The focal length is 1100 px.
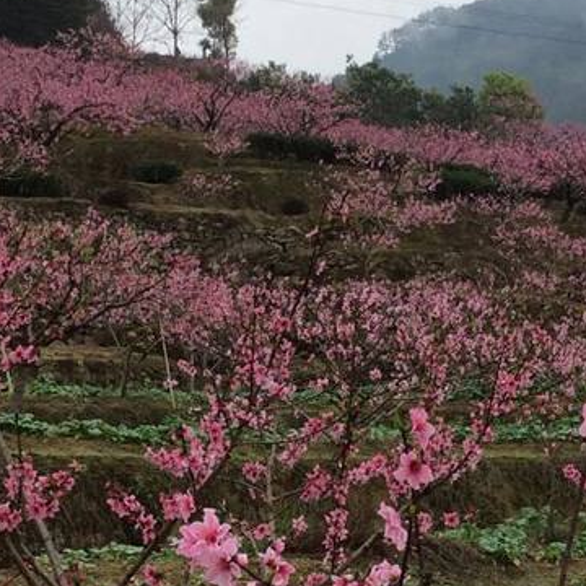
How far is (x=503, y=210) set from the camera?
31.1 metres

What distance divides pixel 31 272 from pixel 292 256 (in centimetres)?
981

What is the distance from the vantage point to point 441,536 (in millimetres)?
10761

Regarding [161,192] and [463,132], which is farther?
[463,132]

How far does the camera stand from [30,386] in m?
15.1

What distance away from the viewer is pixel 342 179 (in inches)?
1154

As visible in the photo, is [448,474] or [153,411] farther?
[153,411]

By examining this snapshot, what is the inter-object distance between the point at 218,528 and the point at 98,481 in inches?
366

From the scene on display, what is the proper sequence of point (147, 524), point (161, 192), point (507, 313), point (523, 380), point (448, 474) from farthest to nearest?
1. point (161, 192)
2. point (507, 313)
3. point (523, 380)
4. point (147, 524)
5. point (448, 474)

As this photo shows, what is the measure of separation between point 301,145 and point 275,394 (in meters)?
28.1

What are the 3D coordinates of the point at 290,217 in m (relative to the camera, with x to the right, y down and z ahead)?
(-0.02, -1.89, 28.25)

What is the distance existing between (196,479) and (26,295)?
597 centimetres

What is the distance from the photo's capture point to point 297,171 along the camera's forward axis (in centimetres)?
3212

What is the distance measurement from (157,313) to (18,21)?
3336 cm

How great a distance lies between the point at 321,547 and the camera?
10909 mm

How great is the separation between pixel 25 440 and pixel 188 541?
1047 centimetres

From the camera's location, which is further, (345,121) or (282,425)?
(345,121)

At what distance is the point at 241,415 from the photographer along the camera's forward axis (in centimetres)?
567

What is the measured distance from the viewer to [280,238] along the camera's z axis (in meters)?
23.7

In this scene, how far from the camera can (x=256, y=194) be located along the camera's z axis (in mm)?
29929

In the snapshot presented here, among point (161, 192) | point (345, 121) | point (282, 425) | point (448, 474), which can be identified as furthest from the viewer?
point (345, 121)

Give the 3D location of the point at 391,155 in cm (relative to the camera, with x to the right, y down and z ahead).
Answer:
(305, -420, 3409)

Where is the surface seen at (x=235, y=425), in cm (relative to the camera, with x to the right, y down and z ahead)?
(-30, 71, 595)
